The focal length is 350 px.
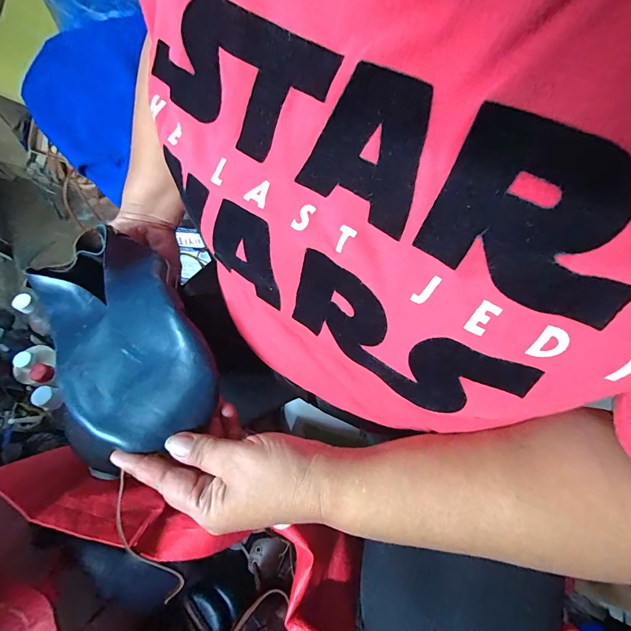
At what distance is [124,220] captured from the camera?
0.389 meters

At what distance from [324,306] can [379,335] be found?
3.4 cm

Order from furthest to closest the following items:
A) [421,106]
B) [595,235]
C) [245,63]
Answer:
[245,63]
[421,106]
[595,235]

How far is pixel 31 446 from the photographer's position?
56.9cm

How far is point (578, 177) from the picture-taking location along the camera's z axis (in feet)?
0.330

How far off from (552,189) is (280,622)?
1.739ft

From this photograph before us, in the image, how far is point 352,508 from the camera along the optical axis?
20.5 cm

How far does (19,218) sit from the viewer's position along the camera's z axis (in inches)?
37.78

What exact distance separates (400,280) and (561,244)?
54 millimetres

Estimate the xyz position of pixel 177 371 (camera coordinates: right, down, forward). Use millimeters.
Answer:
(-99, 40, 248)

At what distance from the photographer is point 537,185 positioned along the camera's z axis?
10.7 centimetres

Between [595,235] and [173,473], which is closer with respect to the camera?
[595,235]

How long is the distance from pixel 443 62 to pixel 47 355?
77.4 cm

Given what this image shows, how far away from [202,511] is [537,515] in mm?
190

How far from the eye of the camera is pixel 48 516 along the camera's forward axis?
1.027ft

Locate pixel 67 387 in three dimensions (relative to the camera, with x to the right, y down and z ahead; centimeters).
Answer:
(-18.1, 5.2, 25.3)

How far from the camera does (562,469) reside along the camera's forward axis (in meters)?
0.183

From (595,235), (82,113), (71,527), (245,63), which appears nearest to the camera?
(595,235)

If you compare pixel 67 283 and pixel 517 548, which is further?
pixel 67 283

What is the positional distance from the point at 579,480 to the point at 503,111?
0.183m

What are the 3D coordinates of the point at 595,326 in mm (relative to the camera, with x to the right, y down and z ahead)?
(95, 4, 117)

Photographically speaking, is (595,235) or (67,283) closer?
(595,235)

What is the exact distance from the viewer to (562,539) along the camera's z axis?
0.578 feet
